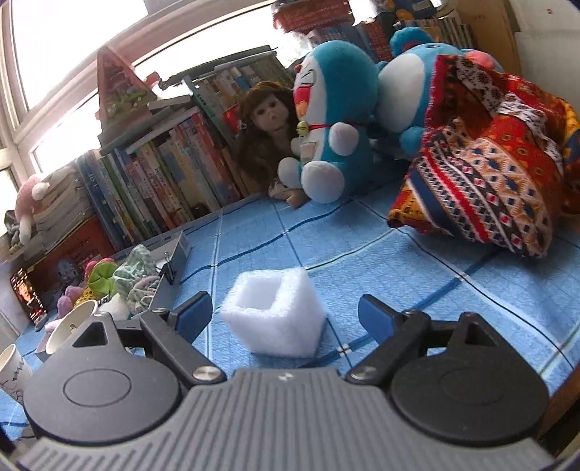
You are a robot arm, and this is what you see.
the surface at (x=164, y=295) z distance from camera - 12.2 inches
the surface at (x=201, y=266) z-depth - 14.9 inches
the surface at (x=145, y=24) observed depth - 20.9 inches
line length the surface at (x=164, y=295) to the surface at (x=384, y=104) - 15.4 inches
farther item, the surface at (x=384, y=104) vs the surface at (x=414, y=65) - the surface at (x=384, y=104)
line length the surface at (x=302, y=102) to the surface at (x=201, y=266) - 11.1 inches
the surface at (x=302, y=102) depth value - 14.4 inches
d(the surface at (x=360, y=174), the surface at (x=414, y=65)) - 6.9 inches
